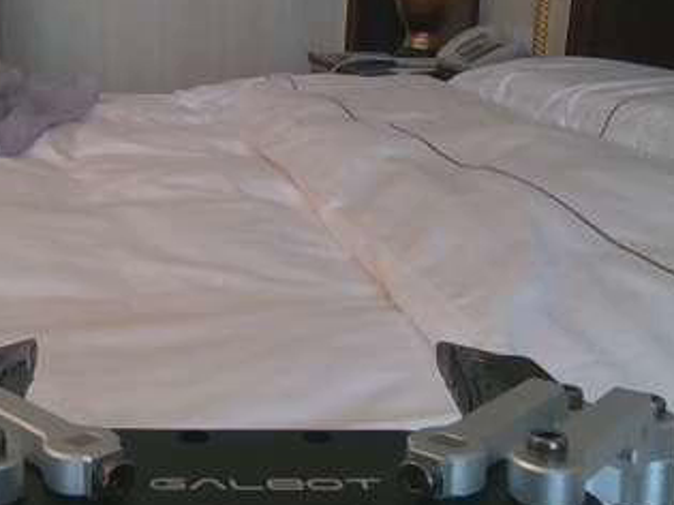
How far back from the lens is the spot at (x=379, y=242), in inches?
30.7
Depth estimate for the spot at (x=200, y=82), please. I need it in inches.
147.0
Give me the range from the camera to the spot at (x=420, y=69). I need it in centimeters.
231.0
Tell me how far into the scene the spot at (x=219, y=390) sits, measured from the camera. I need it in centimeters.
55.8
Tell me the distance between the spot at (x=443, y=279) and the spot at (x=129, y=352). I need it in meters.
0.250
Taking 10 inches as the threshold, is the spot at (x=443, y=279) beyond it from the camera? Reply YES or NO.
YES.
